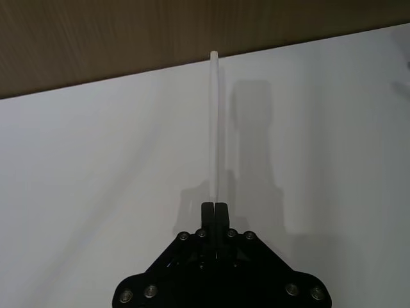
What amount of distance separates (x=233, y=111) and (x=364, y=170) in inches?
6.05

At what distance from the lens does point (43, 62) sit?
29.5 cm

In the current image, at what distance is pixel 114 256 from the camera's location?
0.652 feet

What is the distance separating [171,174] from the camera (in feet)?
0.806

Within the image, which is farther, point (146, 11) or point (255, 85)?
point (255, 85)

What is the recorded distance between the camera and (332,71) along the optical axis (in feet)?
1.198

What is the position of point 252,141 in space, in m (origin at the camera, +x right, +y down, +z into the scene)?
(0.053, -0.016, 0.275)

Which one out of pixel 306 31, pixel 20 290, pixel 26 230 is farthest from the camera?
pixel 306 31

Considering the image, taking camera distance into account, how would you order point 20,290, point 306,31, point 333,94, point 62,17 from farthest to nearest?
point 306,31, point 333,94, point 62,17, point 20,290

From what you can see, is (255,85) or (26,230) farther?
(255,85)

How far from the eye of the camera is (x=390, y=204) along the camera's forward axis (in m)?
0.231

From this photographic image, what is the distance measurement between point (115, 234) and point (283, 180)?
6.30 inches

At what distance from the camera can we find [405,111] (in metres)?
0.313

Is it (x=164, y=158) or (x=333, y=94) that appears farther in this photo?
(x=333, y=94)

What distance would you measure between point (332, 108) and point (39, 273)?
0.345m

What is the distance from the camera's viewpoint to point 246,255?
5.44 inches

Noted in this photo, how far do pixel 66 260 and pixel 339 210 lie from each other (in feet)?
0.767

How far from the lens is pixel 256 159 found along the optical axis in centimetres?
25.9

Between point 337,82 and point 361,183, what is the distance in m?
0.167

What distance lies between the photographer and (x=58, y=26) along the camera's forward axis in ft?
0.895

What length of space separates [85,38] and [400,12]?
534 mm

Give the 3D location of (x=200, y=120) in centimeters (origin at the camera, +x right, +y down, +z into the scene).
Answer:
(-0.5, -4.0, 29.3)

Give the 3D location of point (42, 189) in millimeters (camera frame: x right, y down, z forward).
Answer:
(-150, 32, 231)
